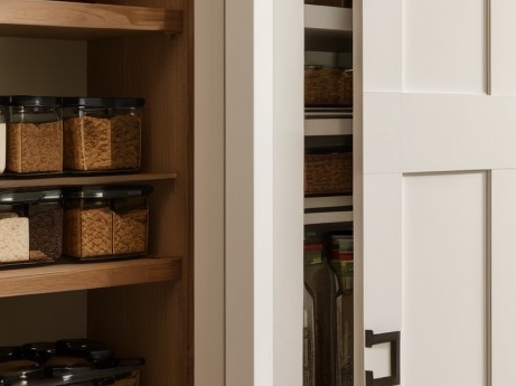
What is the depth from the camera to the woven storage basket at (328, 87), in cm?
174.6
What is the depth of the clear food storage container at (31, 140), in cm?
151.5
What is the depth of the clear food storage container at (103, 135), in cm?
157.6
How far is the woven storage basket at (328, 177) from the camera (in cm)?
168.8
